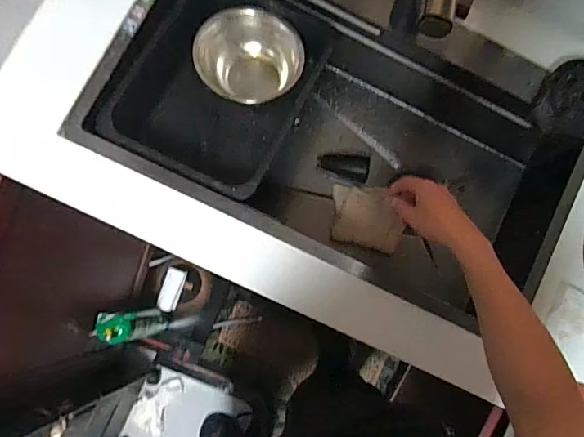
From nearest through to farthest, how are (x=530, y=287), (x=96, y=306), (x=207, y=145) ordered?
(x=530, y=287) → (x=207, y=145) → (x=96, y=306)

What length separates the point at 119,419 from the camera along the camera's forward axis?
4.618 ft

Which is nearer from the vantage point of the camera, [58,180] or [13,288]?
[58,180]

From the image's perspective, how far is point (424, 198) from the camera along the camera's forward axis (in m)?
0.60

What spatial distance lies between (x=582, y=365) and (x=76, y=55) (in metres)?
0.90

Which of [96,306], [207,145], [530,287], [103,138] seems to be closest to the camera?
[530,287]

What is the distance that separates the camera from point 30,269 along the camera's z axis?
92.8 cm

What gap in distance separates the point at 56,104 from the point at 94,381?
72.0 centimetres

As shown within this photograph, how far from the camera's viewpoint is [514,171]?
867 mm

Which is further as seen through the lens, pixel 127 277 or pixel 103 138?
pixel 127 277

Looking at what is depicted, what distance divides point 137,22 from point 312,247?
16.80 inches

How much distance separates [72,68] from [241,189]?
0.29 meters

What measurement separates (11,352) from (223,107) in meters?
0.59

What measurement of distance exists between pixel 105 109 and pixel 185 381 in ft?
3.24

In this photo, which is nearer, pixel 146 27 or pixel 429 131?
pixel 146 27

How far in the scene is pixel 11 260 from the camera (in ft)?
2.87

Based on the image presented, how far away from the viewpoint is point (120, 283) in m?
1.30

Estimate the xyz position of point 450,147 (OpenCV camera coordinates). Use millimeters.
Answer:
(329, -144, 895)

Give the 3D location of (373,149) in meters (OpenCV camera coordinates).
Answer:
(0.171, -0.135, 0.906)

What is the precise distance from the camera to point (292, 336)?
150.5 centimetres

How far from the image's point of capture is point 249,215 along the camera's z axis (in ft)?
2.36

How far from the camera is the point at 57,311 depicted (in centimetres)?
104.6

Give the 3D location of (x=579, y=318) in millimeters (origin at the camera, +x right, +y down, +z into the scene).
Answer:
(451, 158, 632)
